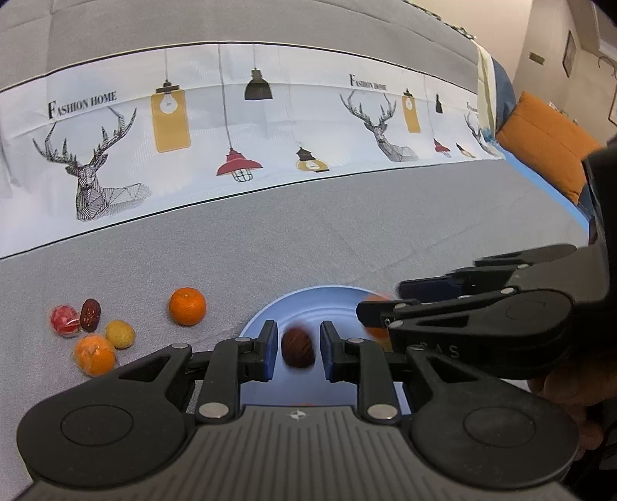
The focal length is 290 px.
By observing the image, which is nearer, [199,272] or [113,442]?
[113,442]

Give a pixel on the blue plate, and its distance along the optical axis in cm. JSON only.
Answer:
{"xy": [332, 297], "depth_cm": 28.3}

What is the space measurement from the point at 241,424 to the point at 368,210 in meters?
0.42

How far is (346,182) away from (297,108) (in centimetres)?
18.7

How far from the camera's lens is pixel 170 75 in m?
0.38

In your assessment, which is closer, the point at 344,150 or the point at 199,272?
the point at 199,272

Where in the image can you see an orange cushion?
[548,143]

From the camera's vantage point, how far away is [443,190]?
21.90 inches

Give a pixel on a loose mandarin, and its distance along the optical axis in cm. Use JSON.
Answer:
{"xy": [187, 306], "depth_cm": 24.6}

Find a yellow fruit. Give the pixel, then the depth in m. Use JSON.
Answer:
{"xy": [120, 334], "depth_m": 0.211}

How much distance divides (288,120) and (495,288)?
1.577 feet

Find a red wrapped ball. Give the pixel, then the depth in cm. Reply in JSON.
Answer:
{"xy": [64, 319], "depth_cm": 19.9}

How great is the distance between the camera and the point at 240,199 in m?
0.41

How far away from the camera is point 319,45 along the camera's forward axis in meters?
0.49

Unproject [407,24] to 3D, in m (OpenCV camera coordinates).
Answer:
(0.308, -0.670, 0.575)

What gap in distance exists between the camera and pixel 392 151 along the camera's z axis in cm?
63.1

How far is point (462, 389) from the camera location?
6.3 cm

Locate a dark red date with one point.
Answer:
[298,348]

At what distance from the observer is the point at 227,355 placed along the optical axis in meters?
0.09

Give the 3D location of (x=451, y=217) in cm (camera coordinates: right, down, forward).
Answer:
(27.9, -7.7, 47.8)

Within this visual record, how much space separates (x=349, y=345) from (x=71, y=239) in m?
0.38

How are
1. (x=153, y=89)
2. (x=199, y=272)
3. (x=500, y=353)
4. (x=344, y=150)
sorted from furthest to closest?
(x=344, y=150), (x=153, y=89), (x=199, y=272), (x=500, y=353)

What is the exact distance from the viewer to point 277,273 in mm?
322
